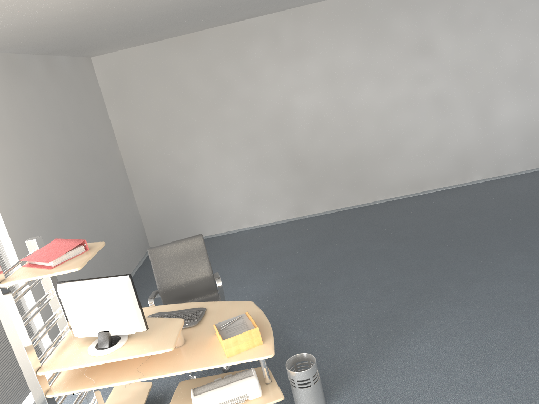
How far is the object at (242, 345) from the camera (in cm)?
288.7
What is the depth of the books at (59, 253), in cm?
280.2
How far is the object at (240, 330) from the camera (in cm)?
287.2
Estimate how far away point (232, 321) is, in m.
2.967
